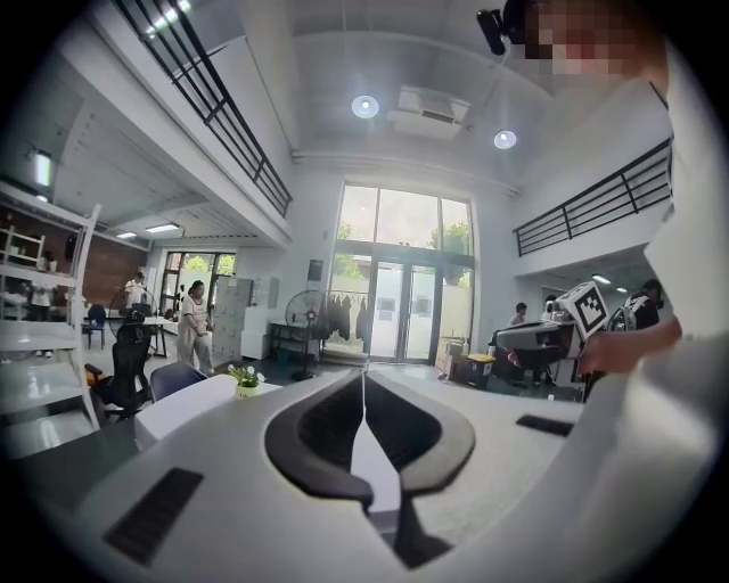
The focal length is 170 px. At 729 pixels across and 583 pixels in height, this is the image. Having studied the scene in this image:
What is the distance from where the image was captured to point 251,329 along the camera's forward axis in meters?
3.117

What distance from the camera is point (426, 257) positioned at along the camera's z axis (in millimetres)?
4275

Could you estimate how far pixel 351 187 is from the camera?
4423 millimetres

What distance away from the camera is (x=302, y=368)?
3.020 m

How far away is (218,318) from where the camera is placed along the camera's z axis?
315.9 centimetres

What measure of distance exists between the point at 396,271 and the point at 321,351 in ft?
8.548

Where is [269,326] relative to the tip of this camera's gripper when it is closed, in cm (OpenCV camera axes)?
(-195.0, 74.6, 318.0)

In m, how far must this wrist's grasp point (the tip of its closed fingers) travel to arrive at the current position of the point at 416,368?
4.196

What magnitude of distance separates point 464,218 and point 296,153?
507.1 cm

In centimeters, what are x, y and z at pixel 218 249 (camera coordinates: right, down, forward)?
(-398.3, -106.2, 386.4)

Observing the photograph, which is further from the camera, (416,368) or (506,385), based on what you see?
(416,368)

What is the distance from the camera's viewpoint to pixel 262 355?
10.079ft

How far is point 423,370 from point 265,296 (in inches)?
150.56

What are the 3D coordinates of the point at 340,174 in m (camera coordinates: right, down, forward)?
(-0.601, -3.092, 4.142)

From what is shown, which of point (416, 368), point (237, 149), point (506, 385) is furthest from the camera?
point (416, 368)

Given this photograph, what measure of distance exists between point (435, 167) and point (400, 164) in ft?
3.187

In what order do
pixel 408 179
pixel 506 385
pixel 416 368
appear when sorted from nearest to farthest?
pixel 506 385
pixel 416 368
pixel 408 179

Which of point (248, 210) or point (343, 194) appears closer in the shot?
point (248, 210)

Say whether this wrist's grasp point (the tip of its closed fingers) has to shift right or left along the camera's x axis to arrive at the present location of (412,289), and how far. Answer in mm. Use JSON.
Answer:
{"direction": "right", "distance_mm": 1260}

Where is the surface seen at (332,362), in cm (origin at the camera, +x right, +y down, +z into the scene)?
(-66.5, 164.9, 357.5)

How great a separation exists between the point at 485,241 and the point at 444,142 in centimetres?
320.5

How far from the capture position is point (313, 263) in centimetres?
380.7

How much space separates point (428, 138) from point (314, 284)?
5266 millimetres

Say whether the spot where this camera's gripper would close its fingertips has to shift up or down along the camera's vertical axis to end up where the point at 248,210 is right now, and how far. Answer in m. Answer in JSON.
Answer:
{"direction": "up", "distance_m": 1.278}

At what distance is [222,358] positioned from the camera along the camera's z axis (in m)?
3.047

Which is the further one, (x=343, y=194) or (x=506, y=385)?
(x=343, y=194)

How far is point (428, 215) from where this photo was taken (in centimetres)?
446.2
